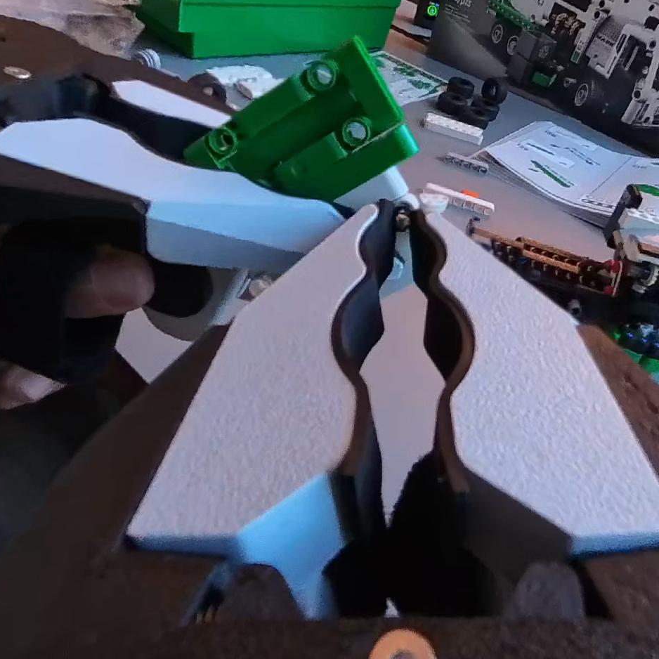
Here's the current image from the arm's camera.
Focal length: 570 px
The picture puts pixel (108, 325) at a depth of 6.8 inches.
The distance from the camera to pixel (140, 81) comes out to 7.2 inches.
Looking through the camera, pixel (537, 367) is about 3.3 inches away.
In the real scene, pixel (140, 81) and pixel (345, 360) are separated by 5.5 inches, point to point.
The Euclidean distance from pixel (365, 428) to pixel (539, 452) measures 0.9 inches.
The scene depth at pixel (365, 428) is 3.1 inches.
